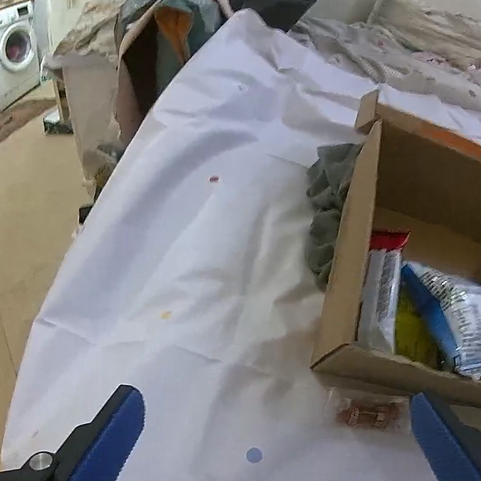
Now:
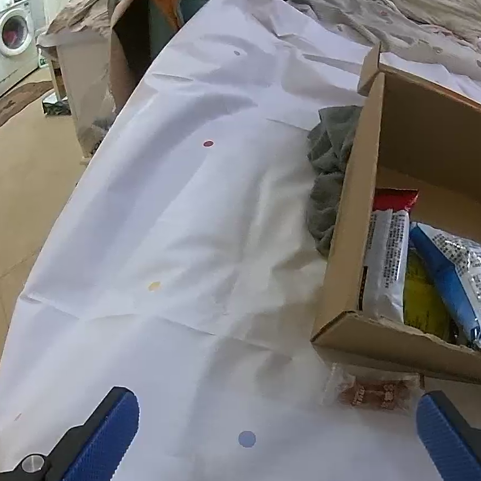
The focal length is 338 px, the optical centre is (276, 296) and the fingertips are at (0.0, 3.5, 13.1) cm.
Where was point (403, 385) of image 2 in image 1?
[394, 407]
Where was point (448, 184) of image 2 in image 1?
[438, 221]
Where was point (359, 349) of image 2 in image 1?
[355, 374]
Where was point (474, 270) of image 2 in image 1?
[457, 305]
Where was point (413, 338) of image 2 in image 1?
[402, 365]
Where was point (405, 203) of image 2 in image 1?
[397, 244]
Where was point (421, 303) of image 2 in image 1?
[410, 334]
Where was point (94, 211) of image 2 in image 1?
[107, 241]
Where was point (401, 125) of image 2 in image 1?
[396, 169]
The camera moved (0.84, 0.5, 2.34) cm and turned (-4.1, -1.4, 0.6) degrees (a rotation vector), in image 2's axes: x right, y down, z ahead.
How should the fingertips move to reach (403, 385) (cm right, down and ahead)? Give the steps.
Same point in image 1: (394, 407)
Lens distortion: too large to triangulate
Estimated depth ≈ 21.8 cm
Right of the camera ≈ 8.8 cm
Down from the camera ≈ 6.2 cm
From the fingertips = (right, down, depth) − fingertips = (8.8, 6.2, 21.8) − (0.0, 3.5, 13.1) = (8.8, 2.7, 8.7) cm
Between the fingers? no
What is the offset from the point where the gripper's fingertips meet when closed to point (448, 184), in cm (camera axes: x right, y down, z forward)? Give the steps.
Same point in image 1: (438, 221)
Lens distortion: too large to triangulate
Estimated depth ≈ 28.0 cm
Right of the camera ≈ 16.4 cm
Down from the camera ≈ -10.7 cm
From the fingertips = (right, down, depth) − fingertips = (16.4, -10.7, 28.0) − (0.0, 3.5, 13.1) = (16.4, -14.2, 14.9) cm
Between the fingers? no
